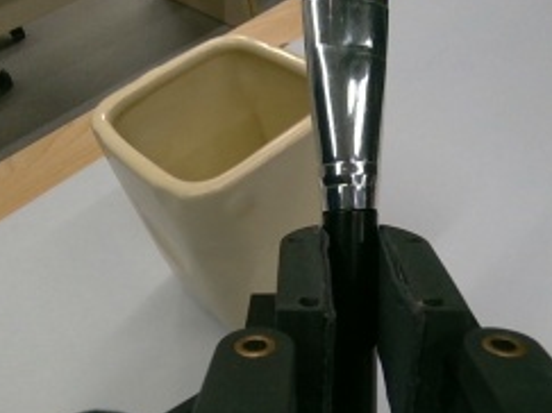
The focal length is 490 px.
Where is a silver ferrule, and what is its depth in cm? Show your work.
Location: (344, 19)
Opposite edges: (312, 103), (380, 103)
Size in pixels = 380 - 312 = 68 px
True size ≈ 1.2 cm
Distance = focal length × true size / size in pixels = 490 × 1.2 / 68 = 8.6 cm
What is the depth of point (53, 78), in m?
1.675
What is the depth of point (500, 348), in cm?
6.9
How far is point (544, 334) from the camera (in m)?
0.224
